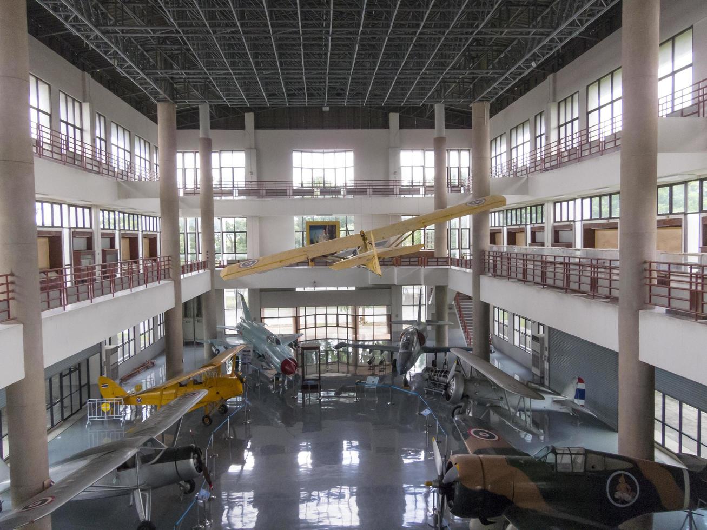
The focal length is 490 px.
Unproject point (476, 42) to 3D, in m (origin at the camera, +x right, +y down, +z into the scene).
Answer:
(5.38, -9.73, 21.66)

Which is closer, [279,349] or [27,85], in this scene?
[27,85]

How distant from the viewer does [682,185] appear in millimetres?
16953

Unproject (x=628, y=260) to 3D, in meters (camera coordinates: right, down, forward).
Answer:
(6.02, -0.10, 10.83)

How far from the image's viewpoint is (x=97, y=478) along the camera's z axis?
9.85 m

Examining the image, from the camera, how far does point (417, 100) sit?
27.6 metres

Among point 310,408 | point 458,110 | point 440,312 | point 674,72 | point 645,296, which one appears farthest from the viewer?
point 458,110

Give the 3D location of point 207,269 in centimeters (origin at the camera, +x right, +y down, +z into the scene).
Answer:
(-806, 25, 2727)

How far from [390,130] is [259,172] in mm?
10297

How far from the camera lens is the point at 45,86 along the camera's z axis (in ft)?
68.5

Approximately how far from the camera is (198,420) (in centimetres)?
1948

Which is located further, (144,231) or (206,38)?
(144,231)

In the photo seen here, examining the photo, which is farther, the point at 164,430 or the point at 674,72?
the point at 674,72

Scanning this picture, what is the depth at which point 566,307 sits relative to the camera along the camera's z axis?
13.9 m

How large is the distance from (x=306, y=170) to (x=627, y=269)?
29379 mm

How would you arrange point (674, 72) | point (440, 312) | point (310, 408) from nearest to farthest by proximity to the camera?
1. point (674, 72)
2. point (310, 408)
3. point (440, 312)

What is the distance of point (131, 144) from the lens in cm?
3059

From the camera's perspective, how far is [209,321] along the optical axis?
27.2 m

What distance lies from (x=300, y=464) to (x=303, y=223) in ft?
80.4

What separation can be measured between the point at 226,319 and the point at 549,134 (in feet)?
82.4

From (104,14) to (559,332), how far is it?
74.5 ft

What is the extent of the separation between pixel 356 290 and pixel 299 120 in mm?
13473

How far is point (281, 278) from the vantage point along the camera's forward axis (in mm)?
28922
